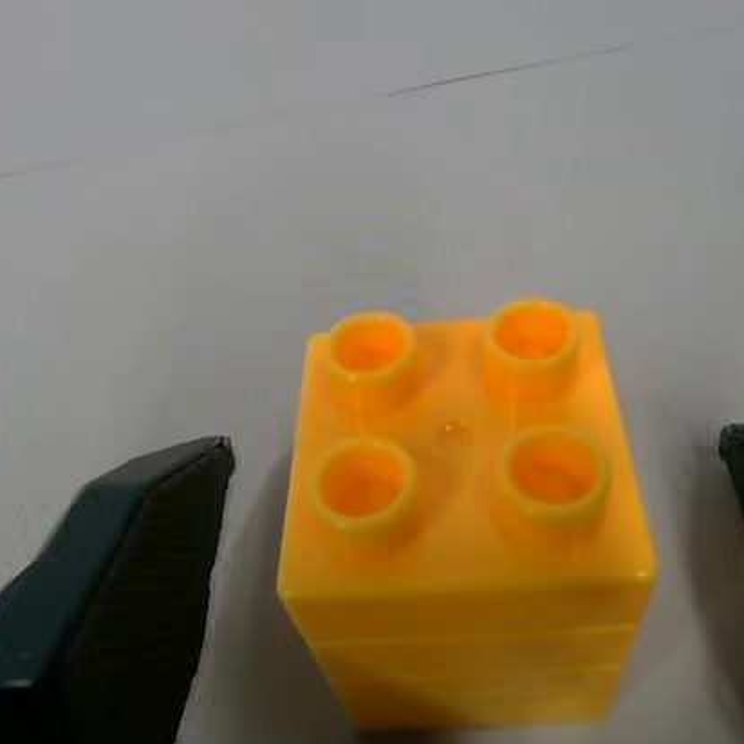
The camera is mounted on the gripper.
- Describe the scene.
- A yellow-orange toy building block with four studs on top sits on a plain light grey surface. Dark gripper fingers are visible at the left and right edges, on either side of the block. A thin dark line runs across part of the surface behind it.
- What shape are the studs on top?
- Short, hollow round cylinders
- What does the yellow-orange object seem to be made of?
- It seems to be made of smooth, shiny plastic.
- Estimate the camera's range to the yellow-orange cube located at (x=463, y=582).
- approximately 2.5 inches
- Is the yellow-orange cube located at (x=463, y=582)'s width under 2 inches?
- yes
